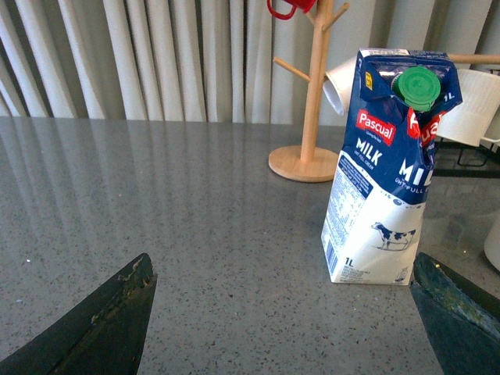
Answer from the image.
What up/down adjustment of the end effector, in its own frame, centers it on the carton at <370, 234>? down by 8.7 cm
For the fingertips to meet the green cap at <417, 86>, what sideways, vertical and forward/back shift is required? right by 10.9 cm; up by 2.5 cm; forward by 14.7 cm
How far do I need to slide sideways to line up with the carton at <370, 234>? right by 8.9 cm
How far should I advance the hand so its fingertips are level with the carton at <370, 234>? 12.4 cm
